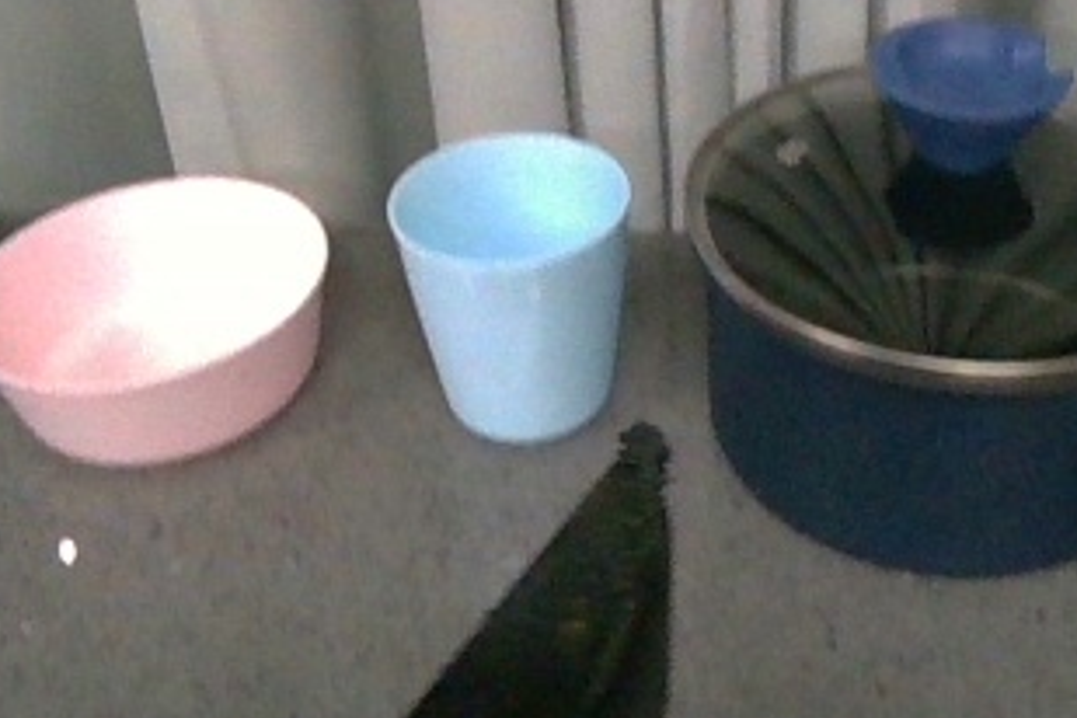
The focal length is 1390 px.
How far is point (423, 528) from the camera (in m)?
0.438
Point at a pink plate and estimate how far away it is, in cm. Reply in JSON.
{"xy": [141, 325], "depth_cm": 51.7}
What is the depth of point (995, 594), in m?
0.414
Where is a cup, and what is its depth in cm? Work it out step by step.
Position in the image: (507, 221)
Endpoints: (508, 134), (508, 440)
Apparent size = 440 − 134 = 306 px
Physical size ≈ 10.7 cm
Distance from the camera = focal length × physical size ÷ apparent size = 1390 × 10.7 ÷ 306 = 48.6 cm
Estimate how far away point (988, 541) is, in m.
0.402
